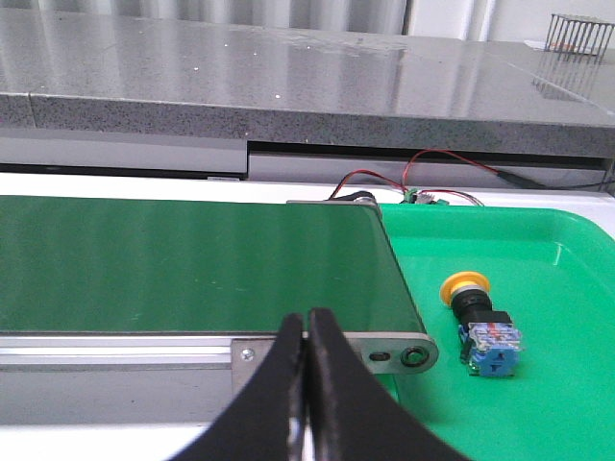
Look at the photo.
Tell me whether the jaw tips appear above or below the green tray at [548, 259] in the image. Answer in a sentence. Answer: The jaw tips appear below the green tray at [548, 259] in the image.
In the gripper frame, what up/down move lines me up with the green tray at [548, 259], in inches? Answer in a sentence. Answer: Move the gripper 4.4 inches down.
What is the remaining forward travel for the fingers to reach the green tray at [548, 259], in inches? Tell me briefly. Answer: 11.1 inches along the approach axis.
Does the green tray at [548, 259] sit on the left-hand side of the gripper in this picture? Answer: No.
